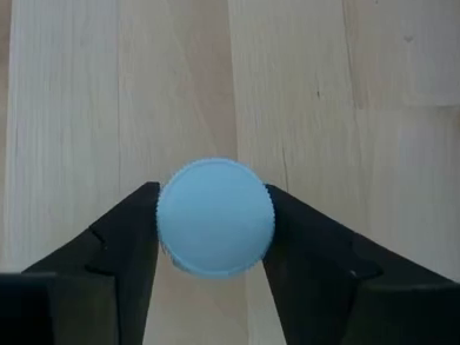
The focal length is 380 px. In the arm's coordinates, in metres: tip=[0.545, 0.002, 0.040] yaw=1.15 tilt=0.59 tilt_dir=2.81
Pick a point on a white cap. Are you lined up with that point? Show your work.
White cap: pixel (214, 214)
Spot straight below the gripper: (210, 203)
Error right in the picture ~ 0.001 m
Error up in the picture ~ -0.004 m
Picture right, in the arm's axes = (cos(yaw), sin(yaw)) = (cos(1.15), sin(1.15)) = (0.408, 0.913)
Picture up, in the arm's axes = (-sin(yaw), cos(yaw)) = (-0.913, 0.408)
Move = error right * picture right + error up * picture up = 0.001 * (0.408, 0.913) + (-0.004) * (-0.913, 0.408) = (0.004, -0.001) m
Target = tip + move = (0.545, 0.002) + (0.004, -0.001) = (0.549, 0.001) m
Distance to move = sqrt(0.004**2 + (-0.001)**2) = 0.004 m
Lined up (within 0.02 m)? 0.004 < 0.02, so yes
